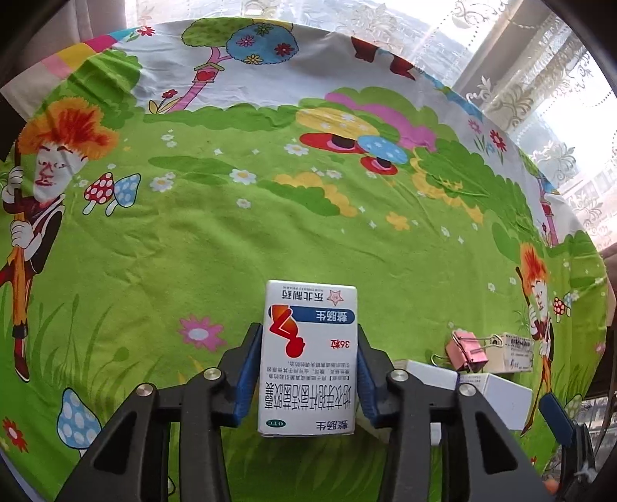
1. The spot at pixel (283, 341) is it farther from camera than the spot at pixel (390, 297)?
no
2. please estimate depth for the spot at pixel (117, 141)
6.1 inches
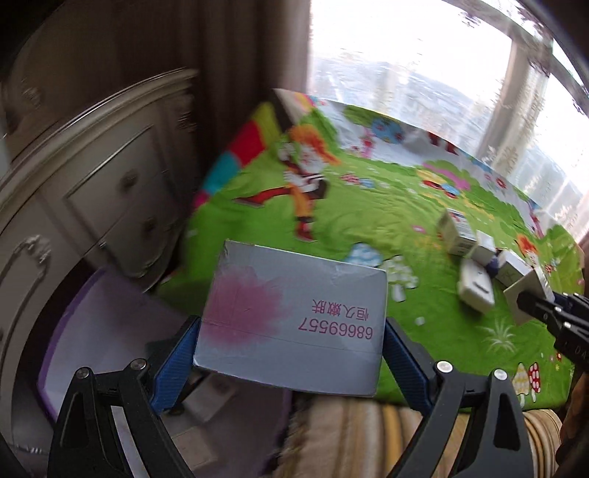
3. The spot at pixel (305, 222) is it farther from camera than the spot at pixel (168, 351)?
yes
4. please estimate depth for the spot at pixel (240, 245)
4.4 inches
